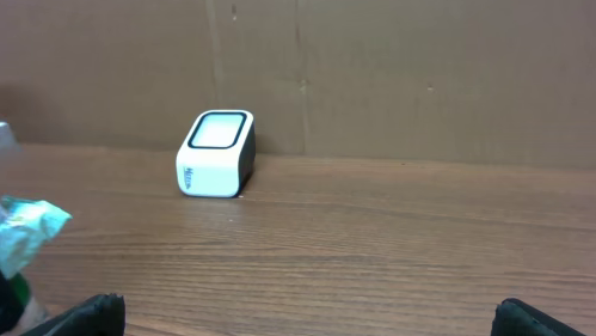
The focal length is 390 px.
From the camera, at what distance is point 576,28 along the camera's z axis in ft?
1.579

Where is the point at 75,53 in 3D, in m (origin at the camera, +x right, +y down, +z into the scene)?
(-0.394, -0.203, 0.698)

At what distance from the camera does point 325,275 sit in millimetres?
376

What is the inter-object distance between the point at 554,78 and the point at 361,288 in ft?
1.316

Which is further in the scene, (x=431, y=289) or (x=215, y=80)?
(x=215, y=80)

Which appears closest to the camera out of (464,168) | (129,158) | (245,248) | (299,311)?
(299,311)

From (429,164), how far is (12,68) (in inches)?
30.92

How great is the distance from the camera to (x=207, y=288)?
370mm

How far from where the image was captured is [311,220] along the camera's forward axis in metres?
0.466

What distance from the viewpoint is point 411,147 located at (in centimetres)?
60.1

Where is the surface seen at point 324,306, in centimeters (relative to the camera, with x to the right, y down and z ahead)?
(2.3, 12.2, 33.9)

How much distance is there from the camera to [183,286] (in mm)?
376

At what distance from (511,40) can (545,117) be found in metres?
0.121

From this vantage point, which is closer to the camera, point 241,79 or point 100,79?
point 241,79

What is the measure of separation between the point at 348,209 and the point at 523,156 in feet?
0.952

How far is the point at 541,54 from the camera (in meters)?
0.503

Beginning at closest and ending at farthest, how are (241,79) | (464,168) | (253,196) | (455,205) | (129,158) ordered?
(455,205), (253,196), (464,168), (241,79), (129,158)

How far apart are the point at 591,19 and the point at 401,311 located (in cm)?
44.2

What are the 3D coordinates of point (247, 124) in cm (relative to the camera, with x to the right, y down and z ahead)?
(-7.1, -6.1, 55.9)

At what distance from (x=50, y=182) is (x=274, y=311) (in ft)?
1.551

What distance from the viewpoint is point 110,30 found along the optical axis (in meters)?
0.662

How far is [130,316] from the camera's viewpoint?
34.5cm

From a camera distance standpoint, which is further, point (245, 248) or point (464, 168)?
point (464, 168)
